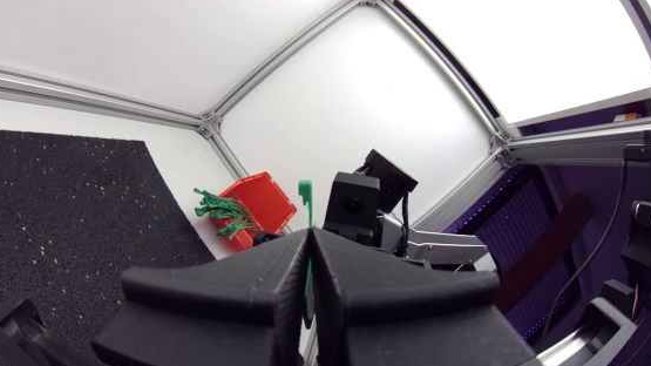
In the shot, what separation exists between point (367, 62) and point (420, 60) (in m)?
0.181

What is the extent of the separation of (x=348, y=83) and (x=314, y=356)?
30.13 inches

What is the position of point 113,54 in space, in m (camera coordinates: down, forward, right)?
(-0.246, 0.354, -0.418)

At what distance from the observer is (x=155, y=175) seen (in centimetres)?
46.6

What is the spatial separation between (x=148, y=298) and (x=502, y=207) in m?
2.938

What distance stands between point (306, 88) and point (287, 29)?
20.5 centimetres

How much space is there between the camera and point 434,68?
2.533 ft

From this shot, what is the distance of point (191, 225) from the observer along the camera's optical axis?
48.0 centimetres

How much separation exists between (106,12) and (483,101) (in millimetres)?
1035

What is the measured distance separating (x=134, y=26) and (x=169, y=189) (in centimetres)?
34.3

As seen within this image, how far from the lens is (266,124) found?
85.0cm

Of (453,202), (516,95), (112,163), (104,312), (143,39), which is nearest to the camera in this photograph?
(104,312)

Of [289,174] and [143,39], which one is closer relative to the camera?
[143,39]

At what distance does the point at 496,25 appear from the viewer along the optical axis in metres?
0.447

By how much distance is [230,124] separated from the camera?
0.865 meters

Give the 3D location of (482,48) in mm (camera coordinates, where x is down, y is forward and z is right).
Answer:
(-345, 553, 427)

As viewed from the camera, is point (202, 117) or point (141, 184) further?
point (202, 117)

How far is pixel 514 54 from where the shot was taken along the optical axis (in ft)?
1.529

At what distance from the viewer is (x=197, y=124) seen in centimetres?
79.0

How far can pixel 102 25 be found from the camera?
0.914ft

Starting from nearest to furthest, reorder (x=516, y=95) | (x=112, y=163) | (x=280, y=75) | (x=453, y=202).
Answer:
(x=112, y=163) < (x=516, y=95) < (x=453, y=202) < (x=280, y=75)

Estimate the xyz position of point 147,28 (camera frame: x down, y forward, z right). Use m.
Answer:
(-0.300, 0.373, -0.351)

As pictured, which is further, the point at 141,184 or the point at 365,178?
the point at 141,184
